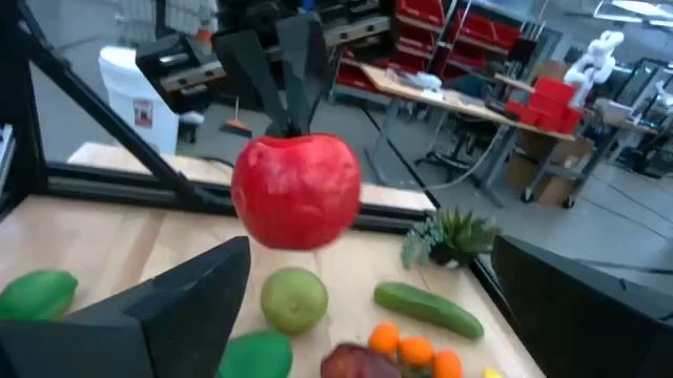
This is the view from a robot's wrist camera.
(1) What lateral offset do the fingertips have to make up to be aligned with the dark red apple @ <296, 180>? No need to be exact. Spell it out.
Solution: left three centimetres
(2) Report the horizontal and vertical correction that brings the gripper in line with the cucumber @ <414, 302>. No need to be exact. Spell it out.
Solution: right ten centimetres / down twenty-six centimetres
(3) What forward advance puts the fingertips level with the dark red apple @ <296, 180>? No need to be exact. Spell it out.
Solution: seven centimetres
(4) how far forward along the tool axis is the cucumber @ <414, 302> relative to the finger tips
No need to be exact. Spell it out.
Solution: twenty-nine centimetres
